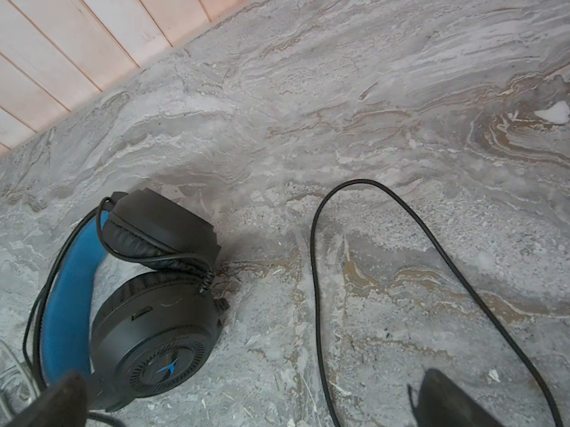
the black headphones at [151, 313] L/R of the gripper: left
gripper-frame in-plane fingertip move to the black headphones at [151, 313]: left 6.6 centimeters, down 8.6 centimeters
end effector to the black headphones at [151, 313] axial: 11.3 centimeters
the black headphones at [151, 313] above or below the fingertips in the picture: above
